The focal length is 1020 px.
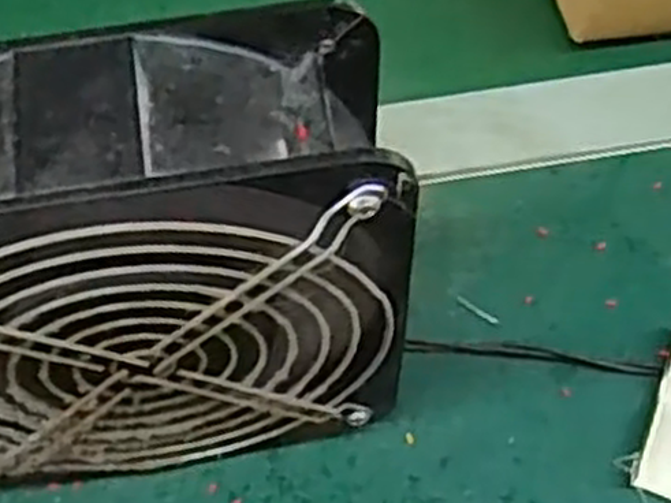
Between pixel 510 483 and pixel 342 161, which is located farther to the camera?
pixel 510 483

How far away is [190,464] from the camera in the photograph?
34.4 cm

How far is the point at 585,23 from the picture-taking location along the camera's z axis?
1.452 feet

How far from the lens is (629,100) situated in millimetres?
438

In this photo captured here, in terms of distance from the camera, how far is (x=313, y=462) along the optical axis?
345 millimetres

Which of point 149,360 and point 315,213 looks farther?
point 149,360

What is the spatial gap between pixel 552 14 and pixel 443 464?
22.5 cm

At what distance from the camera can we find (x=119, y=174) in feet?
0.73

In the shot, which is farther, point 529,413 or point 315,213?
point 529,413

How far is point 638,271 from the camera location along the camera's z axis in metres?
0.39

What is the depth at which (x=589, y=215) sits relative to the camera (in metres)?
0.40

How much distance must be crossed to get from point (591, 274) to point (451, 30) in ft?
0.46

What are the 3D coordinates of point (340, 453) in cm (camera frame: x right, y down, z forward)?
(0.2, 6.8, 34.8)

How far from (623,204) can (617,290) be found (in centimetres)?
4.0

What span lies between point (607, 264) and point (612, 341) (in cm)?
3.3

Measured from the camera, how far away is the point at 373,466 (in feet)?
1.13

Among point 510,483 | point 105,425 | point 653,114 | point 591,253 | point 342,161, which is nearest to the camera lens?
point 342,161

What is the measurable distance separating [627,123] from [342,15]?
0.21 m

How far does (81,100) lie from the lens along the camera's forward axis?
0.769 ft

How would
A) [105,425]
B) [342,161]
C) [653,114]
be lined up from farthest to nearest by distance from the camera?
[653,114]
[105,425]
[342,161]

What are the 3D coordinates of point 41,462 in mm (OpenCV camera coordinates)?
(-91, 66, 315)

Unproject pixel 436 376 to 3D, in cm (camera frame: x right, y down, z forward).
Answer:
(3.5, 4.4, 36.0)

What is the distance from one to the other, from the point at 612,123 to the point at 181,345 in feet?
0.76
